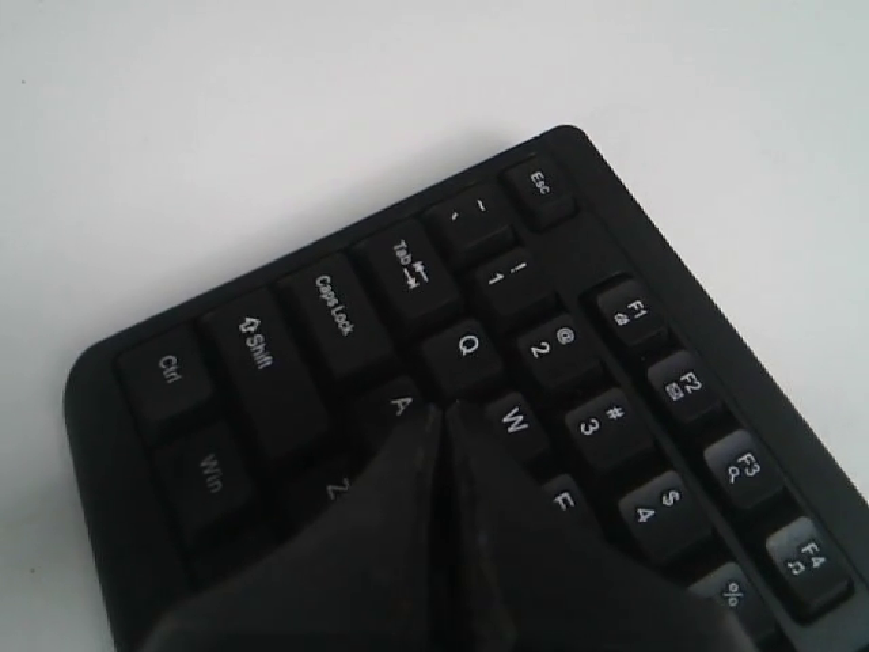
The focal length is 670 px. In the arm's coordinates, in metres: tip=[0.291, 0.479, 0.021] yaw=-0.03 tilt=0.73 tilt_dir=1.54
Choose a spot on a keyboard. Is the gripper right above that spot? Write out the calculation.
Keyboard: pixel (333, 307)
Where the gripper would land: (436, 502)
Error right in the image ≈ -0.024 m
Error up in the image ≈ 0.040 m
Image right, in the arm's axes = (cos(yaw), sin(yaw)) = (cos(-0.03), sin(-0.03)) = (1.000, -0.030)
Image up, in the arm's axes = (-sin(yaw), cos(yaw)) = (0.030, 1.000)
Move = error right × image right + error up × image up = -0.024 × (1.000, -0.030) + 0.040 × (0.030, 1.000) = (-0.023, 0.041) m
Goal = tip + move = (0.291, 0.479) + (-0.023, 0.041) = (0.268, 0.520) m
Length of the move = √((-0.023)² + 0.041²) = 0.047 m
Lined up (within 0.02 m)? 0.047 ≥ 0.02, so no
